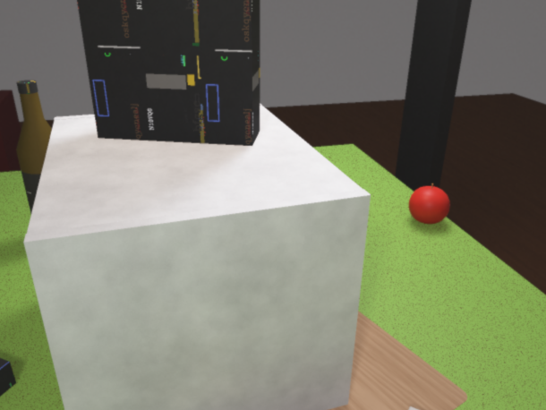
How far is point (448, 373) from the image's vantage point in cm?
64.5

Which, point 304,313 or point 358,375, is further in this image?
point 358,375

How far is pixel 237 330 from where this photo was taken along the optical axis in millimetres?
494

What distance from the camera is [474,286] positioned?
82.3 centimetres

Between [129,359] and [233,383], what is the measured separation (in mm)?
118

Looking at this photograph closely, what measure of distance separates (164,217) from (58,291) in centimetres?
10.7

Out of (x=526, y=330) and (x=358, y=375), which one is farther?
(x=526, y=330)

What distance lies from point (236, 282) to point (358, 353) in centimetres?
29.0

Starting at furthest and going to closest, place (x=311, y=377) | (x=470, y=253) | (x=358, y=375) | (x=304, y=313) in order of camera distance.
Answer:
(x=470, y=253)
(x=358, y=375)
(x=311, y=377)
(x=304, y=313)

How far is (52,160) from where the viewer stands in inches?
21.66

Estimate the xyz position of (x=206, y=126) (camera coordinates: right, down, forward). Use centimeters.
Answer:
(-8.1, -9.5, 59.8)

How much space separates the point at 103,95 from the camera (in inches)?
23.49

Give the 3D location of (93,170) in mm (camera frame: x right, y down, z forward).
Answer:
(-192, -37, 525)

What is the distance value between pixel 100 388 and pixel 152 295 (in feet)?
0.368

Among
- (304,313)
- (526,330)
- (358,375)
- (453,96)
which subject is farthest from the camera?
(453,96)

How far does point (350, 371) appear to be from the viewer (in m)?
0.574

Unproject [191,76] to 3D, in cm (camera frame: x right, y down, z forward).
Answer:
(-9.6, -15.0, 57.3)

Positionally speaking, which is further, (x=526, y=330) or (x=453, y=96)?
(x=453, y=96)

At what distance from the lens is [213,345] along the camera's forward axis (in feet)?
1.614

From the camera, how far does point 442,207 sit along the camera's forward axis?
98.1 centimetres

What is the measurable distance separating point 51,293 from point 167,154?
0.712 ft

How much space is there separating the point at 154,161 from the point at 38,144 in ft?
1.309

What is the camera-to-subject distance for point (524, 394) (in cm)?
61.5
